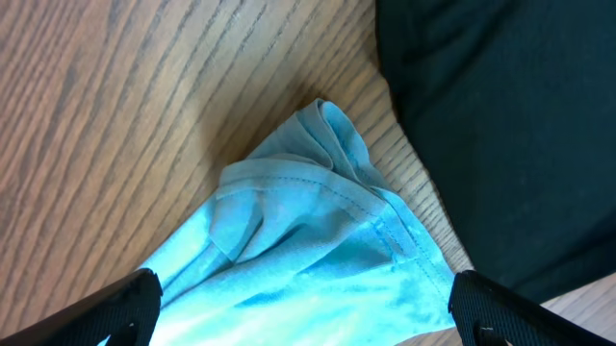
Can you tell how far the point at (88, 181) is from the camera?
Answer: approx. 18.2cm
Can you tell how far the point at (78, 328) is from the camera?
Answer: approx. 6.2cm
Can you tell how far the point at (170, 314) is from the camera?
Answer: approx. 19.4cm
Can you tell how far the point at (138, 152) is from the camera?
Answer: approx. 17.7cm
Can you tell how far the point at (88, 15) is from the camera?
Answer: approx. 15.3cm
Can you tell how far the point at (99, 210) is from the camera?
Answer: approx. 18.9cm
